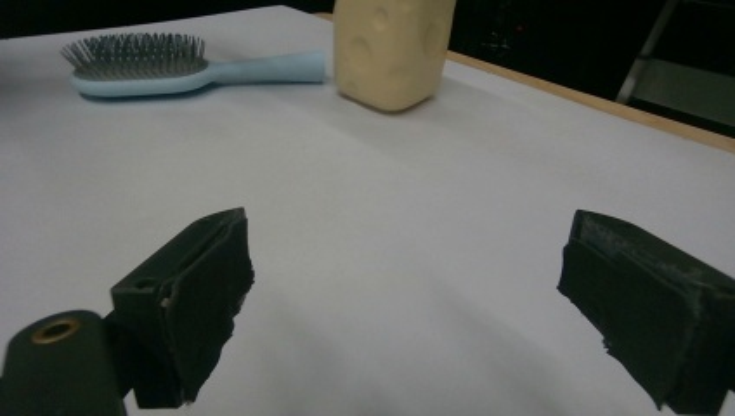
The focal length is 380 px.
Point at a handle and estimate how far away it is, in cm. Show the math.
Position in the image: (297, 68)
Edges: (210, 67), (323, 67)
Size in the image = 323 - 210 = 113 px
True size ≈ 10.6 cm
Distance = focal length * true size / size in the image = 380 * 10.6 / 113 = 35.6 cm
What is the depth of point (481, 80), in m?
0.415
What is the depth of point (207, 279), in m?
0.074
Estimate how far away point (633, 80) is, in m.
1.408
